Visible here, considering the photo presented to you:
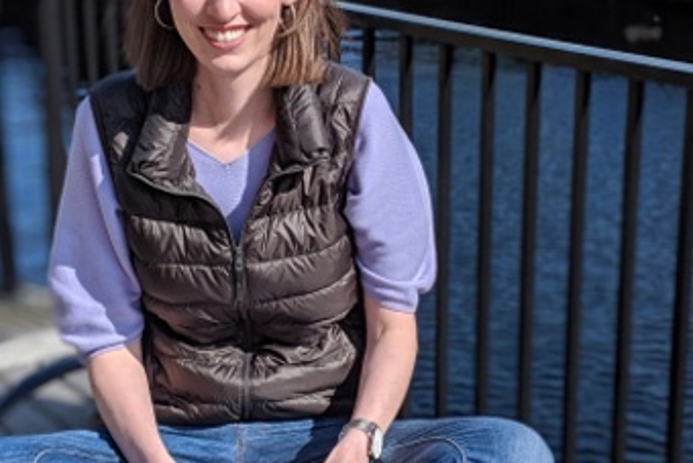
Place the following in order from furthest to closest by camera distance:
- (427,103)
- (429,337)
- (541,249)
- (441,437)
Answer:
(541,249), (429,337), (427,103), (441,437)

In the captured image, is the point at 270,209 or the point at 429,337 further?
the point at 429,337

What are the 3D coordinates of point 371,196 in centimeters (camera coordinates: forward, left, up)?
(191, -4, 5)

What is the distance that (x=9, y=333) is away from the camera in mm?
3747

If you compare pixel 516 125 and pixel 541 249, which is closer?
pixel 516 125

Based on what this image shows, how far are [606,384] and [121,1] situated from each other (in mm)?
1874

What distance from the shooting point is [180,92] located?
6.34ft

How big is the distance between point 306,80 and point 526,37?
1.66 ft

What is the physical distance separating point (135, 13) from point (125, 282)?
385 millimetres

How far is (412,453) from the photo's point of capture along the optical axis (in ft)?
6.12

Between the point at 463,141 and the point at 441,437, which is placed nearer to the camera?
the point at 441,437

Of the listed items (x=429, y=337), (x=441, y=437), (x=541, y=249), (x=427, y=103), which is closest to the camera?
(x=441, y=437)

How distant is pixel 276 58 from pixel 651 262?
2.06 m

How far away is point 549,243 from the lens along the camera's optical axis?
4.23 m

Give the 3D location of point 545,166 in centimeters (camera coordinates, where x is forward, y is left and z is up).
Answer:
(329, -48, 16)

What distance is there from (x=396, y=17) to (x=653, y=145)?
76cm

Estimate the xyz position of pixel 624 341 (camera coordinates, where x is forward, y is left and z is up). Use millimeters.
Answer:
(2306, -475, -188)

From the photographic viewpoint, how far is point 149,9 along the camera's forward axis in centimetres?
192

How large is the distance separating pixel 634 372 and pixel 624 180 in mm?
1672

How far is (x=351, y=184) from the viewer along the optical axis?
192 cm

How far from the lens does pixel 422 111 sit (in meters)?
2.76

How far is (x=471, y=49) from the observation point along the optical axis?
238cm

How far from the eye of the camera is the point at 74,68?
368cm
